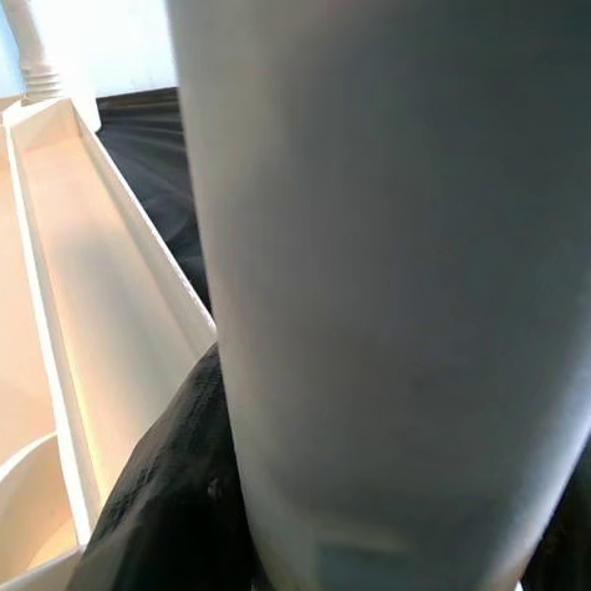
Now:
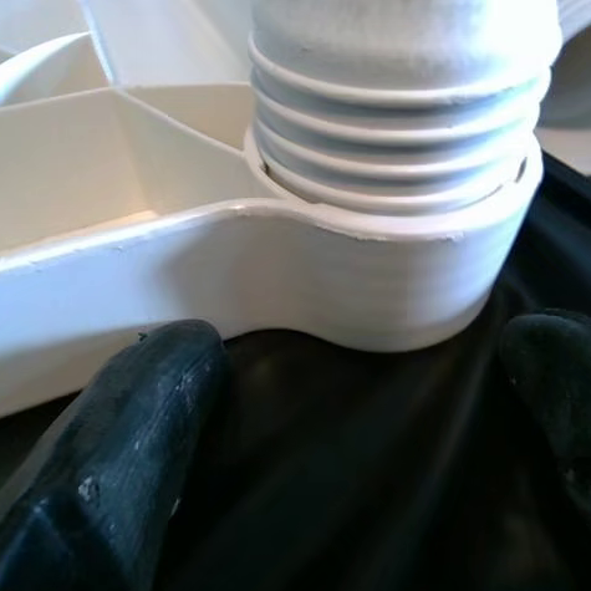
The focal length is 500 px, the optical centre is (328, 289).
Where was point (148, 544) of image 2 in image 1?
on the gripper
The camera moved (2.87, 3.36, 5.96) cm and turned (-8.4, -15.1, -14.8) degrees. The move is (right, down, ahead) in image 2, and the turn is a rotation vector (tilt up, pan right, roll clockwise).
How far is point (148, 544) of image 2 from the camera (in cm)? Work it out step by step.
Same point in image 1: it moves with the camera, so can't triangulate
Depth ≈ 6.5 cm
